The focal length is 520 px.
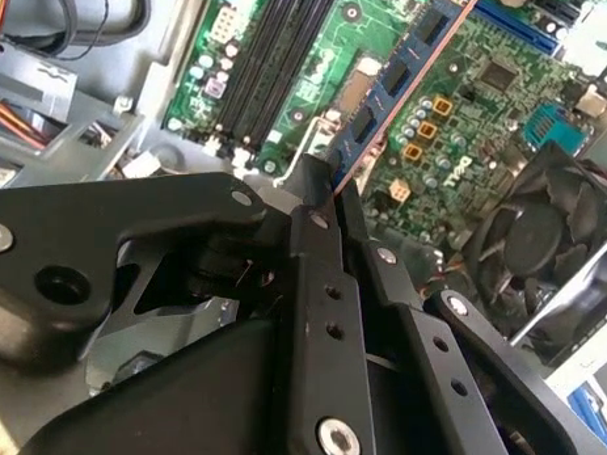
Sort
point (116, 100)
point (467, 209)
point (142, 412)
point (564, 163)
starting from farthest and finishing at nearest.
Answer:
point (467, 209) → point (116, 100) → point (564, 163) → point (142, 412)

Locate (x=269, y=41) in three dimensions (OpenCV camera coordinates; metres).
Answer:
(-0.021, -0.116, 0.318)

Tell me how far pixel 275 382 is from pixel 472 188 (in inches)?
13.19

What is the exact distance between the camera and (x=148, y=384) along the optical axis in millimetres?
67

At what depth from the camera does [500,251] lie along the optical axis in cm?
31.3

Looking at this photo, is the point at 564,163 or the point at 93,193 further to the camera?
the point at 564,163

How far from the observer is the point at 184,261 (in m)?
0.108

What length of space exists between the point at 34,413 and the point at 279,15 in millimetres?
290

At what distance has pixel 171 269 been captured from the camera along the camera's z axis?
108 mm

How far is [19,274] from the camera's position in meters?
0.067

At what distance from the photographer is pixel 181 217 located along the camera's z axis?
0.315ft

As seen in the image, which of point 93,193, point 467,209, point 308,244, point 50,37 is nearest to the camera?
point 93,193

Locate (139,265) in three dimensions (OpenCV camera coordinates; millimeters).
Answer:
(-29, 7, 93)

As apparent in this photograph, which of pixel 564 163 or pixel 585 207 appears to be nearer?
pixel 585 207

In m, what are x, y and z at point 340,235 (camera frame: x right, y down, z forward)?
(0.009, 0.002, 0.122)

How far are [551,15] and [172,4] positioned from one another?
0.775 ft

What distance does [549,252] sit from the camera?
0.893 ft

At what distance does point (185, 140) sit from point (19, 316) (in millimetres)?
321

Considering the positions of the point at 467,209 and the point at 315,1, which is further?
the point at 467,209

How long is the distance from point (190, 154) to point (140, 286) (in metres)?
0.292

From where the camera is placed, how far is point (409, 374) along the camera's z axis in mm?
87

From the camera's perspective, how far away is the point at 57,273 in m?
0.072

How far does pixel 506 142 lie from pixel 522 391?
0.971ft
